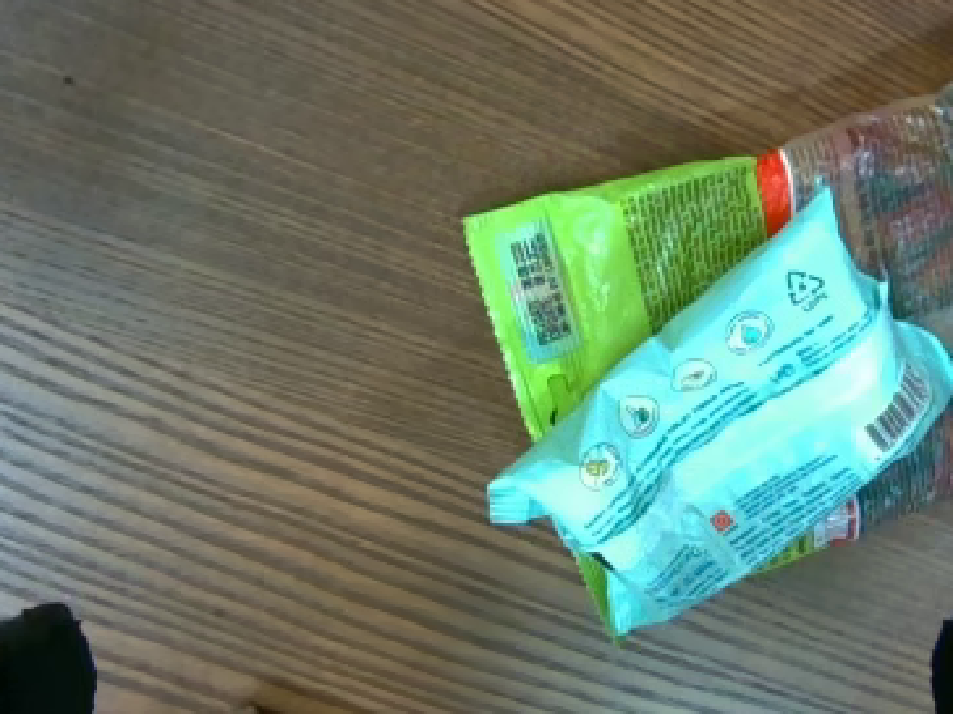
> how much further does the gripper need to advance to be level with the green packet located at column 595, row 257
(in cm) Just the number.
15.1
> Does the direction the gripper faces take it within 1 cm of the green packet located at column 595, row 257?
No
